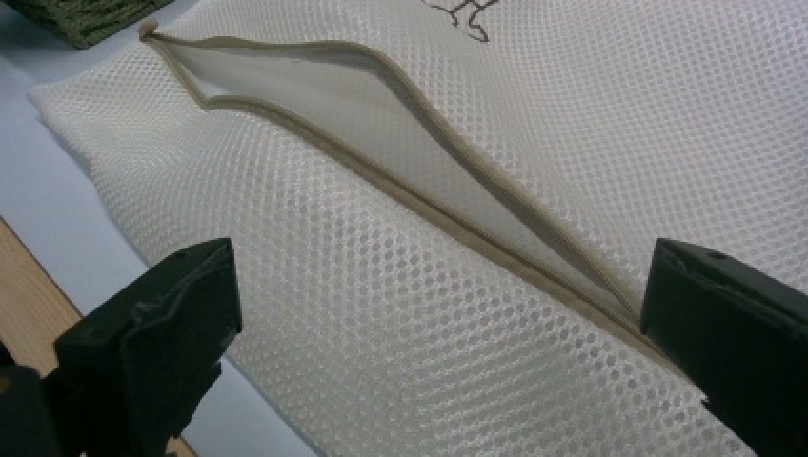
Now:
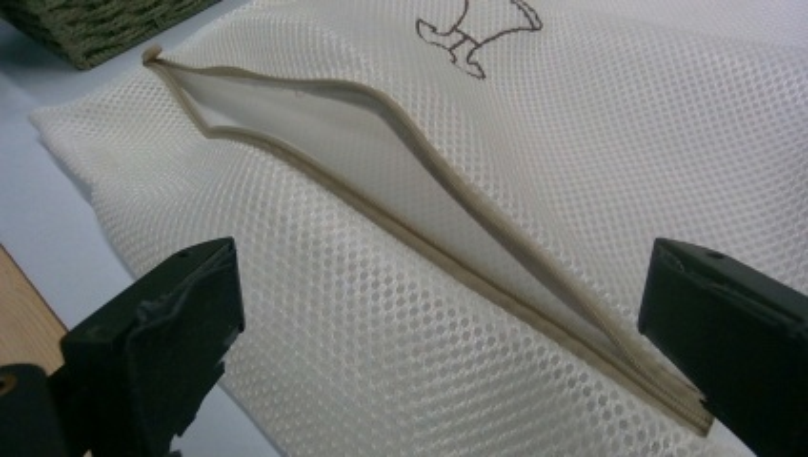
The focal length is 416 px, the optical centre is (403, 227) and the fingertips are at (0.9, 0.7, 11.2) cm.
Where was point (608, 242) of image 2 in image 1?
[617, 203]
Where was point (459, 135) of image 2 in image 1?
[460, 95]
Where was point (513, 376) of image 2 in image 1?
[518, 336]
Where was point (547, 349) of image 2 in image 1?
[553, 309]
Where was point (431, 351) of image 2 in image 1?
[433, 313]
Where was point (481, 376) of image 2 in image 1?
[484, 337]
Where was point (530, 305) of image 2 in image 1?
[536, 266]
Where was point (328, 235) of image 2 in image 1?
[327, 198]
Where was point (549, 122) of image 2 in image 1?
[555, 85]
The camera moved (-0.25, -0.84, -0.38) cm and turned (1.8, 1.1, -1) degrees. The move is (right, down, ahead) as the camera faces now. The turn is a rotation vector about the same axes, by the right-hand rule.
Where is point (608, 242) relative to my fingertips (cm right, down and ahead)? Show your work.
In image 1: (617, 203)
Lens distortion: small
Without the rotation = (617, 203) rotated by (-1.8, -1.1, 1) degrees = (607, 220)
Parallax in y = 220 - 242 = -22 px
Pixels from centre = 220 - 227 = -7 px
Depth = (focal length * move down - pixels from centre * move ahead) / parallax = (416 * (-0.84) - (-7) * (-0.38)) / (-22) = (-349.44 - 2.66) / (-22) = -352.1 / (-22) = 16.0 cm
Right of the camera = (x - centre x) * depth / focal length = (608 - 403) * 16.0 / 416 = 7.9 cm
Down from the camera = (y - centre y) * depth / focal length = (242 - 227) * 16.0 / 416 = 0.6 cm
Offset = (right, down, depth) - fingertips = (7.9, 0.6, 16.0) - (0.9, 0.7, 11.2) = (7.0, -0.1, 4.8) cm
If I closed now, would that point be between the fingertips? no
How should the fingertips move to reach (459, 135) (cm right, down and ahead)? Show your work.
In image 1: (460, 95)
Lens distortion: small
Without the rotation = (460, 95) rotated by (-1.8, -1.1, 1) degrees = (454, 110)
Parallax in y = 110 - 135 = -25 px
Pixels from centre = 110 - 227 = -117 px
Depth = (focal length * move down - pixels from centre * move ahead) / parallax = (416 * (-0.84) - (-117) * (-0.38)) / (-25) = (-349.44 - 44.46) / (-25) = -393.9 / (-25) = 15.8 cm
Right of the camera = (x - centre x) * depth / focal length = (459 - 403) * 15.8 / 416 = 2.1 cm
Down from the camera = (y - centre y) * depth / focal length = (135 - 227) * 15.8 / 416 = -3.5 cm
Offset = (right, down, depth) - fingertips = (2.1, -3.5, 15.8) - (0.9, 0.7, 11.2) = (1.2, -4.2, 4.6) cm
If I closed now, would that point be between the fingertips? no
